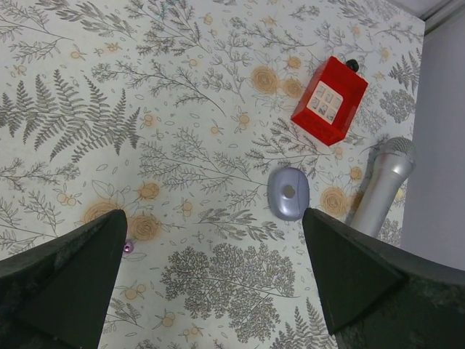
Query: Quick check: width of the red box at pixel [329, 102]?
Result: 71mm
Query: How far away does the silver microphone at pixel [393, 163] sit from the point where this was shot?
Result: 398mm
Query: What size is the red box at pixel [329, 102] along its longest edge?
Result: 104mm
